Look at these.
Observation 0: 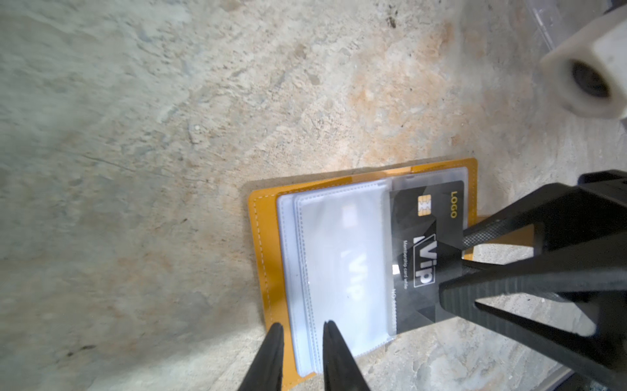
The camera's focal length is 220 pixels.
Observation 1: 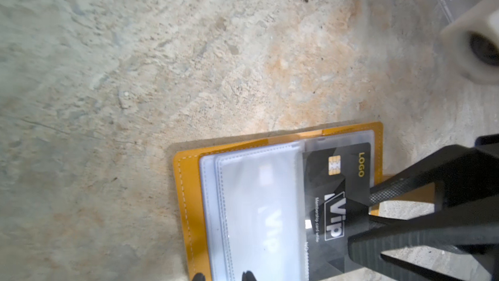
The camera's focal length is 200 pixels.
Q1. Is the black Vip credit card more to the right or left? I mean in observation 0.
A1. right

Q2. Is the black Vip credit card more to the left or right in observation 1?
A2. right

